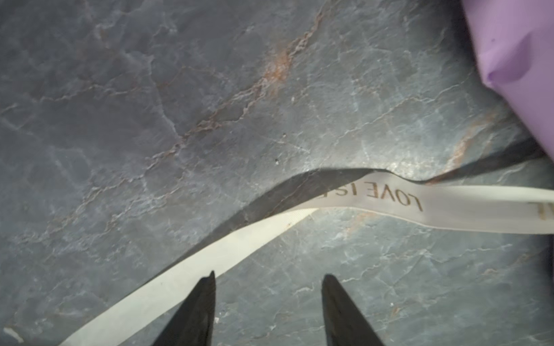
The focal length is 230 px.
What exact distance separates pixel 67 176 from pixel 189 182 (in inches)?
2.78

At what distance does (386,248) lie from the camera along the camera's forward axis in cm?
16.1

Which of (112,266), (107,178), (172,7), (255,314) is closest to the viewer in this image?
(172,7)

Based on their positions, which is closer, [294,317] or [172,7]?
[172,7]

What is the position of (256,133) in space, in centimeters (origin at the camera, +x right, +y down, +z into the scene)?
(-1.2, -2.0, 12.3)

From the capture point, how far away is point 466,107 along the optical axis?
4.92 inches

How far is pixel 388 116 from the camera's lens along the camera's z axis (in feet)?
0.410

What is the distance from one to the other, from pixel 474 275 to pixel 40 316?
1.056 feet

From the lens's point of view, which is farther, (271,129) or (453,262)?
(453,262)

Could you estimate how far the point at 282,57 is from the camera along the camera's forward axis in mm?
109

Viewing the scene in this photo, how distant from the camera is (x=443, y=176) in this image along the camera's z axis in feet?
0.462

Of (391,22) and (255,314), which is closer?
(391,22)

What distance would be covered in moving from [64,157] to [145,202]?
4.9 cm

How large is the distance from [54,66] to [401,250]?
0.736 feet

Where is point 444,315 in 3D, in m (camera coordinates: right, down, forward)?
(0.130, 0.104, 0.191)

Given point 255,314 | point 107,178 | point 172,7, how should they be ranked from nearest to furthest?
1. point 172,7
2. point 107,178
3. point 255,314

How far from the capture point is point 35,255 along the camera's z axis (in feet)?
0.474

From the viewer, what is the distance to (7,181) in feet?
0.406

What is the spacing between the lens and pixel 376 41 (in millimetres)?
110

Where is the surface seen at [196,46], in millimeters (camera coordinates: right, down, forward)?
(-39, -57, 105)

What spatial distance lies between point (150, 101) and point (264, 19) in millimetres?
68

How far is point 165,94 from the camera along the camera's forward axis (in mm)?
112

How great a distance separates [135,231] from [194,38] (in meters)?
0.115
